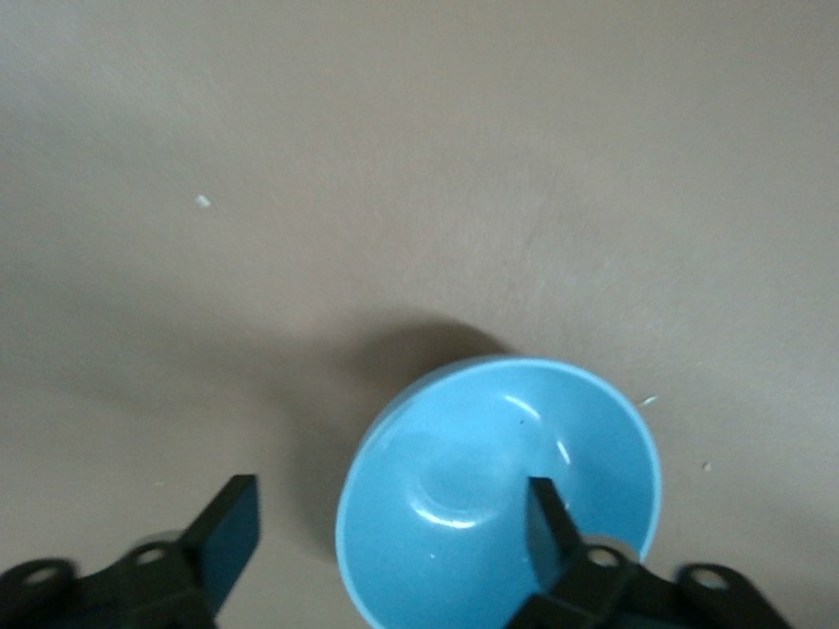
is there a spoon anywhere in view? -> No, no spoon in view.
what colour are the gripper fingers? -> The gripper fingers are black.
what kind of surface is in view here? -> A plain, smooth greyish-beige surface with a few small specks on it.
Straight-line distance, gripper fingertips to the blue bowl at <485, 498>? Reply in plain English. -> From the fingertips, the distance to the blue bowl at <485, 498> comes to 3 in.
